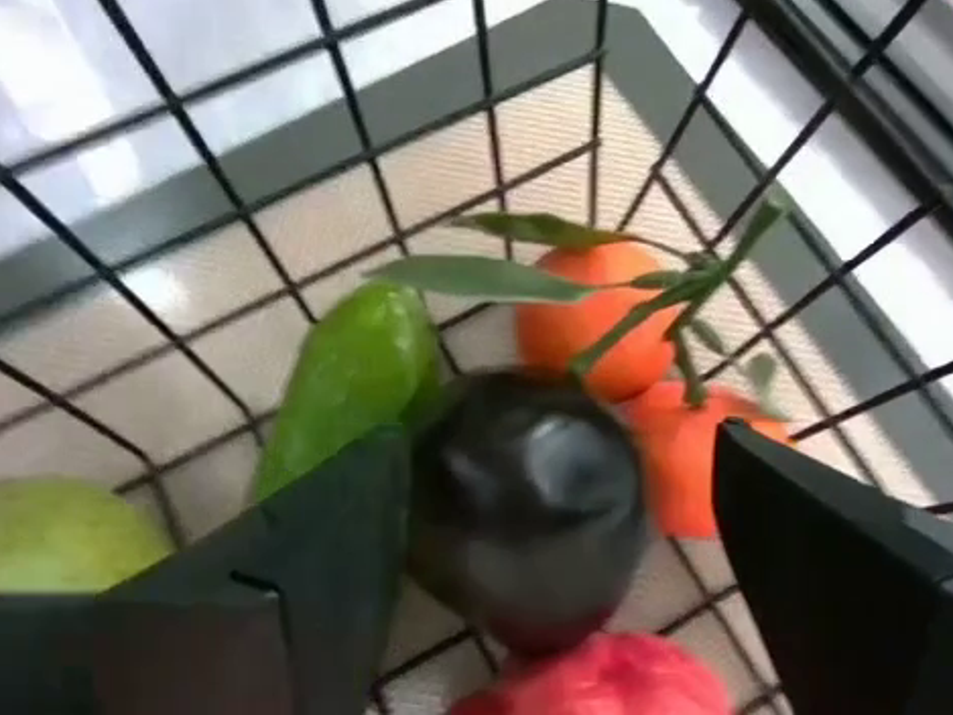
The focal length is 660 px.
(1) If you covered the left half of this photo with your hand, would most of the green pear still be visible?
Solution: no
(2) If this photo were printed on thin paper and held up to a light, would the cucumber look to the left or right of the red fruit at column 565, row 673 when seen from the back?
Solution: right
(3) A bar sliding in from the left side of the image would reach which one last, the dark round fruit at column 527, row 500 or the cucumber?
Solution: the dark round fruit
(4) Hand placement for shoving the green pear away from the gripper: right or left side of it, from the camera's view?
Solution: right
